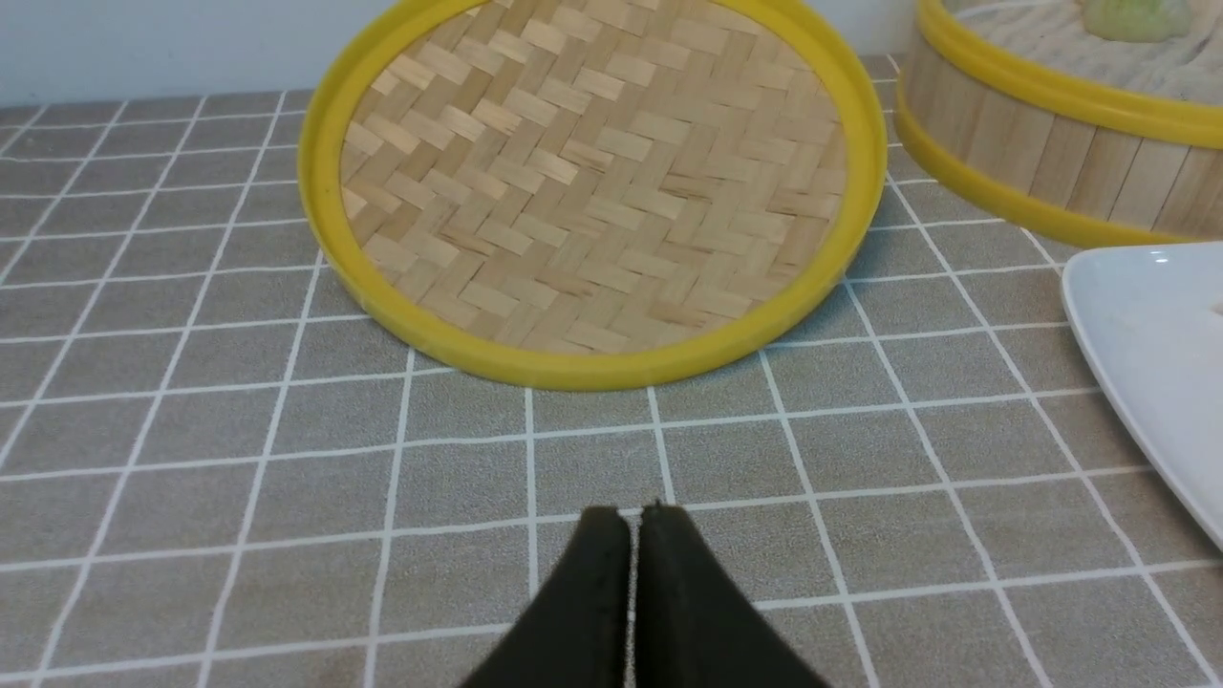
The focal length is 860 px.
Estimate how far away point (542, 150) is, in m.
0.40
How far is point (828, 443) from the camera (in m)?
0.31
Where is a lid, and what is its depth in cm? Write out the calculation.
Location: (591, 182)
Edges: (301, 195), (881, 195)
Apparent span = 881 - 301 = 580 px
True span ≈ 24.1 cm
Depth = focal length × true span / apparent span = 860 × 24.1 / 580 = 35.7 cm
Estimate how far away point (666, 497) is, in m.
0.29
